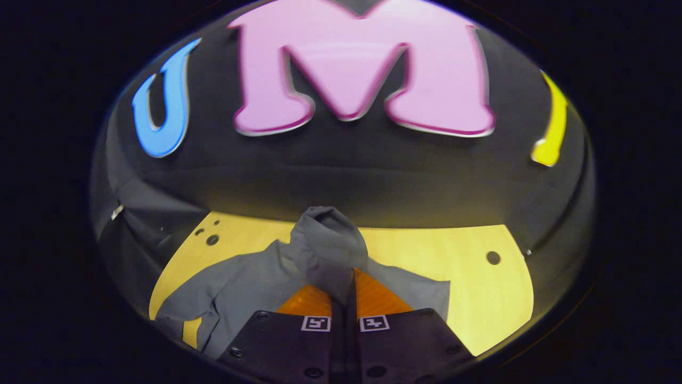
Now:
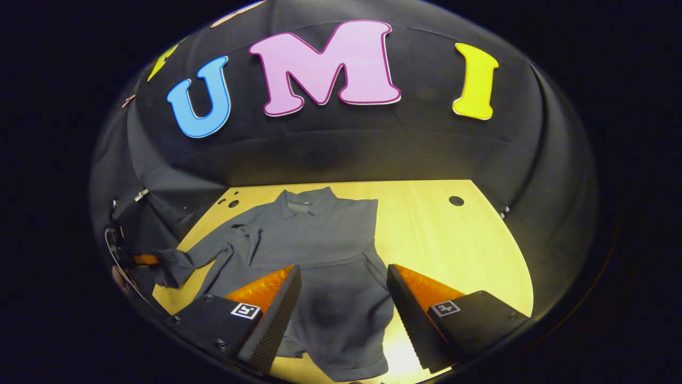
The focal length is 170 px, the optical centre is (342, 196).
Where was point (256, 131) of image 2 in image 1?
[228, 156]
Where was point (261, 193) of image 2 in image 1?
[247, 232]
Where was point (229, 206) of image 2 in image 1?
[208, 241]
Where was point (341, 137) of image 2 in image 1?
[372, 179]
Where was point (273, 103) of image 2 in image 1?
[251, 109]
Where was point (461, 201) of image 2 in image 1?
[498, 258]
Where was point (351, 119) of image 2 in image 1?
[401, 155]
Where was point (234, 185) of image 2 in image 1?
[215, 210]
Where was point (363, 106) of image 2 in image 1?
[427, 135]
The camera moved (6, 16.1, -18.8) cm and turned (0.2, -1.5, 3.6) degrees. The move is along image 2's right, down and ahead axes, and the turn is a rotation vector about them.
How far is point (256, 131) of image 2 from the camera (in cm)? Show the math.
In image 1: (228, 156)
Lens distortion: too large to triangulate
Depth by eye: about 45.5 cm
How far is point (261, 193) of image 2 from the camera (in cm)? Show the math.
In image 1: (247, 232)
Lens distortion: too large to triangulate
Depth by eye: about 66.8 cm
